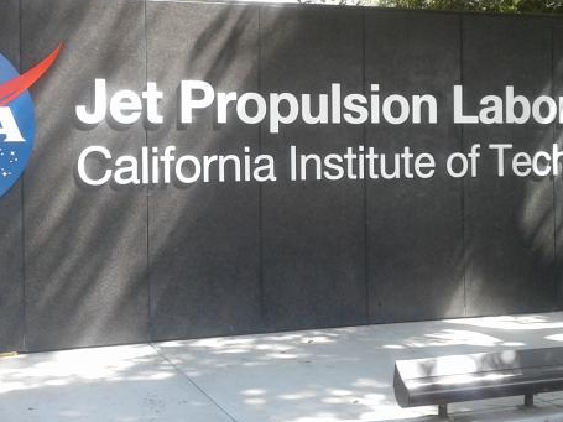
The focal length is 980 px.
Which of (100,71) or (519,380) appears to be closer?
(519,380)

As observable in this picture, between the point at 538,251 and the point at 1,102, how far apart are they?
5159 mm

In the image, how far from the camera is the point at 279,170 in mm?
8377

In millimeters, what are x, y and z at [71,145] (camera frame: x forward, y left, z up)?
(7625, 1657, 515)

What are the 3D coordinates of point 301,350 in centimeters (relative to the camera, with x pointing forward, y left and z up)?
(781, -15, -110)

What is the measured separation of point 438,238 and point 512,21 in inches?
85.2

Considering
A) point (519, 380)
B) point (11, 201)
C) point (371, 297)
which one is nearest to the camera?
point (519, 380)

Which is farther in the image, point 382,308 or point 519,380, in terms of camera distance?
point 382,308

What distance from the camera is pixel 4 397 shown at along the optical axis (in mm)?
6342

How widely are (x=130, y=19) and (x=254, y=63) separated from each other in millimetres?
1133

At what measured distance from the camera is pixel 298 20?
8.40 metres

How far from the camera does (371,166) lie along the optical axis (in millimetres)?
8719

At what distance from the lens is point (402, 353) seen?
25.5 ft

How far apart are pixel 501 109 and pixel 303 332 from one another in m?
2.83

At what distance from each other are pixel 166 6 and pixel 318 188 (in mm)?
2030

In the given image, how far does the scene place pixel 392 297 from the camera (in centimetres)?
887

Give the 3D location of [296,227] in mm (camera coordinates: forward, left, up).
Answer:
(8450, -125, -136)

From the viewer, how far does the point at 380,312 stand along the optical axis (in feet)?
28.9

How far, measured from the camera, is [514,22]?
365 inches

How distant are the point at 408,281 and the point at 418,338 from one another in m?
0.76

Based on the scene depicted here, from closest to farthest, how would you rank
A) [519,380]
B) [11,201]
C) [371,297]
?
[519,380] < [11,201] < [371,297]

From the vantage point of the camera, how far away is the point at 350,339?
8228 mm

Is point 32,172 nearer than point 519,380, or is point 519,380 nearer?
point 519,380
